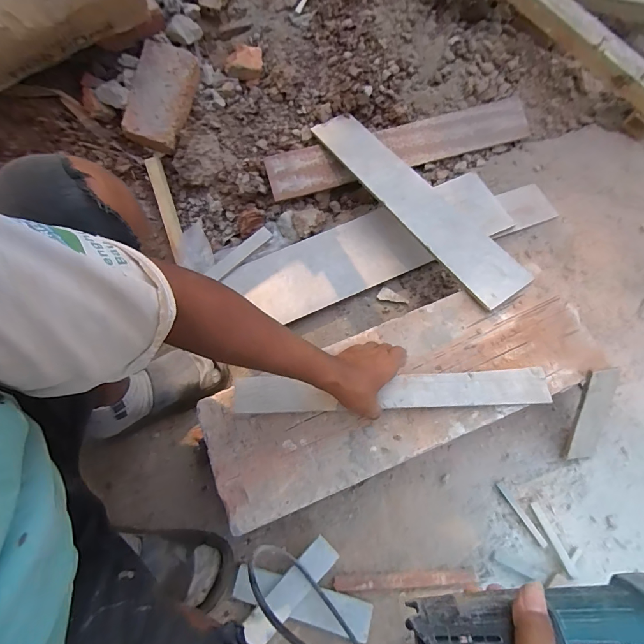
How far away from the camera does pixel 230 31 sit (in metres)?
0.799

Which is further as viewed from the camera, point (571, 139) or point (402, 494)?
point (571, 139)

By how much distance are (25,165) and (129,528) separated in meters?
0.551

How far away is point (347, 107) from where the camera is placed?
80.9 centimetres

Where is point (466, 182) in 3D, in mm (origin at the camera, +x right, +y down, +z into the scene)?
(313, -303, 798)

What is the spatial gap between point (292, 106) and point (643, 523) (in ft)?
3.242

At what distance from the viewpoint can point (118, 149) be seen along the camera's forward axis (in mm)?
740

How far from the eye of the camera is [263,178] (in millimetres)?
815

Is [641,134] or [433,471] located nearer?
[433,471]

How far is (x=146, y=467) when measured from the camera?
640 mm

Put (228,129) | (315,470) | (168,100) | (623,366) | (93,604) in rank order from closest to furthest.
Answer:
(93,604), (315,470), (623,366), (168,100), (228,129)

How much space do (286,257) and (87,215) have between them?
0.446 m

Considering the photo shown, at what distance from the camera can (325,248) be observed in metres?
0.740

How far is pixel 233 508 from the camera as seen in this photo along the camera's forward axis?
509mm

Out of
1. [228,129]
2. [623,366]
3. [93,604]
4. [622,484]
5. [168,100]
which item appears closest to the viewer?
[93,604]

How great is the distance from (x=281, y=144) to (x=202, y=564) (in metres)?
0.805

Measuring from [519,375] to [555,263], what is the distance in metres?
0.330

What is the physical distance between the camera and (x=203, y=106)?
77.4cm

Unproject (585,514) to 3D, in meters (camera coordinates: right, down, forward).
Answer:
(0.396, 0.290, 0.555)

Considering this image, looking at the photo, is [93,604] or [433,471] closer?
[93,604]

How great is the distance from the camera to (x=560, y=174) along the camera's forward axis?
31.76 inches

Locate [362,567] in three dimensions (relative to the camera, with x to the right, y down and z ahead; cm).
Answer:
(6.0, 36.1, 54.3)

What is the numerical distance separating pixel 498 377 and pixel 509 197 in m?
0.454
